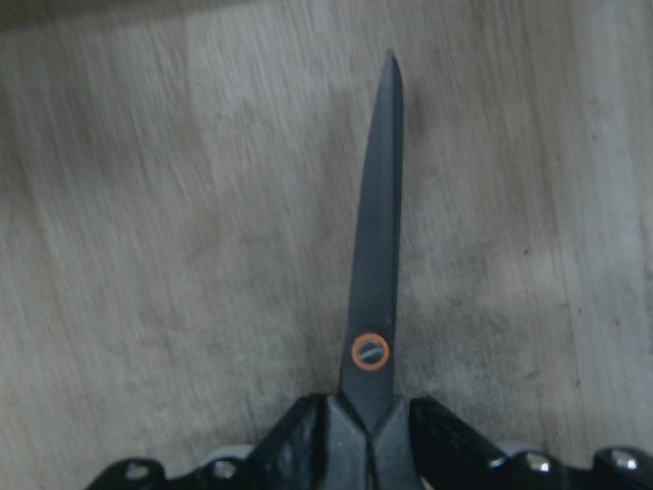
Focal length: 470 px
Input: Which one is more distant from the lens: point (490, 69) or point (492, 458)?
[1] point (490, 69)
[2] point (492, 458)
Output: 1
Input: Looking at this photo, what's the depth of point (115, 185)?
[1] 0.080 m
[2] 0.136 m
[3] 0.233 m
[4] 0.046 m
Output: 2
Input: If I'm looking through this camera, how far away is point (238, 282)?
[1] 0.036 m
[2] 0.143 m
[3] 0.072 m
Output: 2
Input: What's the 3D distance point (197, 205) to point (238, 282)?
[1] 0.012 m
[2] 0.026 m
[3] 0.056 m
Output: 2
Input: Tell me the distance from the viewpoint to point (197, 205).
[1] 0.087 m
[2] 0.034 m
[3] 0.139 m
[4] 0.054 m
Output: 3
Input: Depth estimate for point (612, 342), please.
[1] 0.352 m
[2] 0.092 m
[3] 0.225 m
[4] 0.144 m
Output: 4
